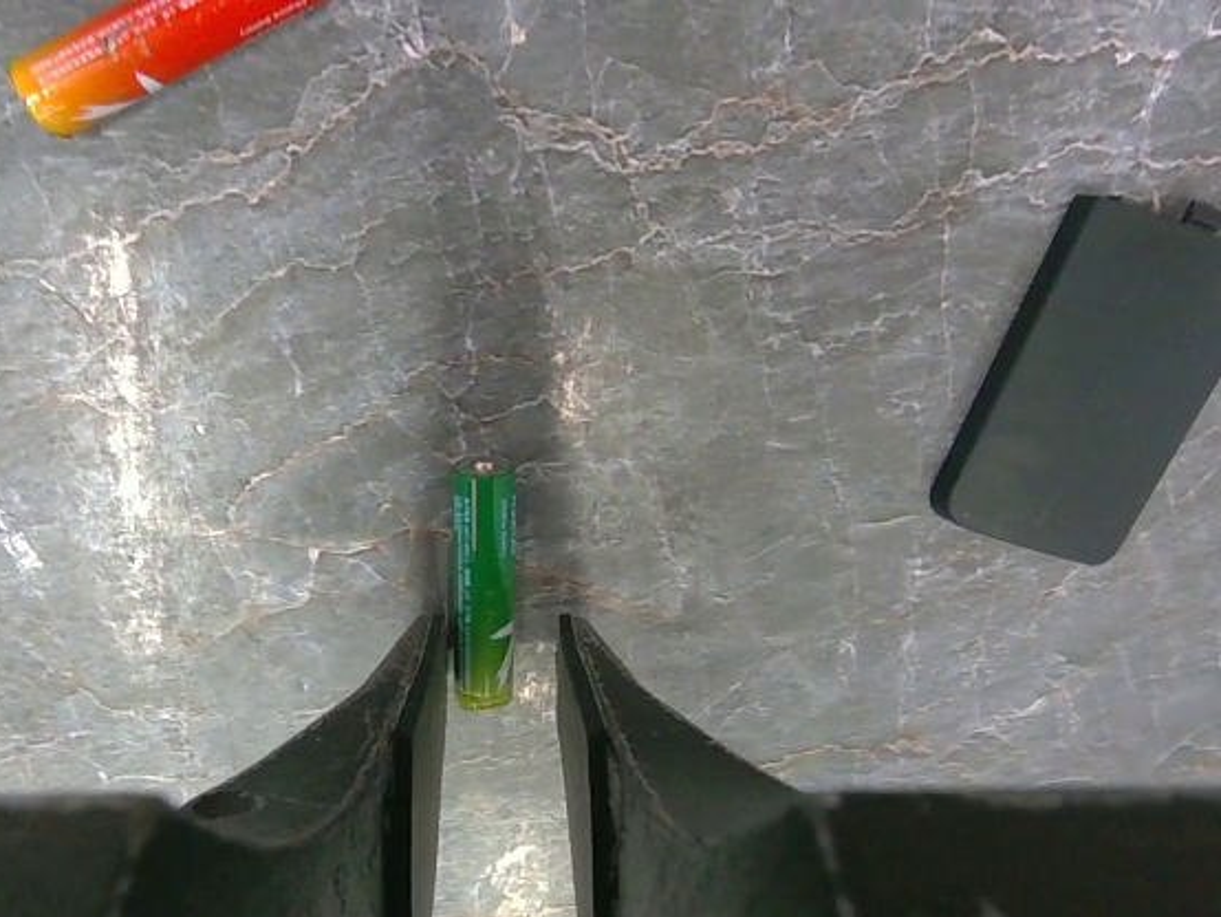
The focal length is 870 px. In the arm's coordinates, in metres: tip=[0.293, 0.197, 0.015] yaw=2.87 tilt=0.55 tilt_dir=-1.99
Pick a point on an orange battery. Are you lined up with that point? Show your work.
Orange battery: pixel (142, 45)
Where the gripper would land: (498, 635)
Gap right in the picture ≈ -0.046 m
Gap up in the picture ≈ 0.089 m
Picture right, in the arm's axes = (cos(yaw), sin(yaw)) = (cos(2.87), sin(2.87)) = (-0.963, 0.268)
Picture up, in the arm's axes = (-sin(yaw), cos(yaw)) = (-0.268, -0.963)
Move = gap right · picture right + gap up · picture up = -0.046 · (-0.963, 0.268) + 0.089 · (-0.268, -0.963) = (0.020, -0.098) m
New position = tip + move = (0.293, 0.197) + (0.020, -0.098) = (0.313, 0.099) m
Distance to move = √(0.020² + (-0.098)²) = 0.100 m
Lined up (within 0.02 m)? 0.100 ≥ 0.02, so no
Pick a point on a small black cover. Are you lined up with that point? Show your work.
Small black cover: pixel (1105, 369)
Where the gripper would land: (498, 635)
Gap right in the picture ≈ 0.102 m
Gap up in the picture ≈ 0.045 m
Picture right, in the arm's axes = (cos(yaw), sin(yaw)) = (cos(2.87), sin(2.87)) = (-0.963, 0.268)
Picture up, in the arm's axes = (-sin(yaw), cos(yaw)) = (-0.268, -0.963)
Move = gap right · picture right + gap up · picture up = 0.102 · (-0.963, 0.268) + 0.045 · (-0.268, -0.963) = (-0.110, -0.016) m
New position = tip + move = (0.293, 0.197) + (-0.110, -0.016) = (0.183, 0.181) m
Distance to move = √((-0.110)² + (-0.016)²) = 0.111 m
Lined up (within 0.02 m)? 0.111 ≥ 0.02, so no
